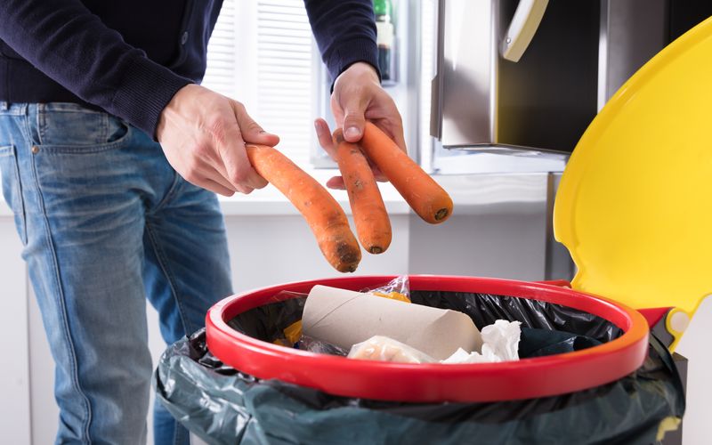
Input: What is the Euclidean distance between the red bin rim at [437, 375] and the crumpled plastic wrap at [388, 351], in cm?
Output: A straight line from the red bin rim at [437, 375] to the crumpled plastic wrap at [388, 351] would be 12.5 cm long.
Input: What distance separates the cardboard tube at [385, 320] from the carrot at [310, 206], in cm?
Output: The estimated distance from the carrot at [310, 206] to the cardboard tube at [385, 320] is 16.4 cm.
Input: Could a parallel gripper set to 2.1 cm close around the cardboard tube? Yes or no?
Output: no
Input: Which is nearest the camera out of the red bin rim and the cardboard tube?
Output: Looking at the red bin rim and the cardboard tube, the camera sits closer to the red bin rim.
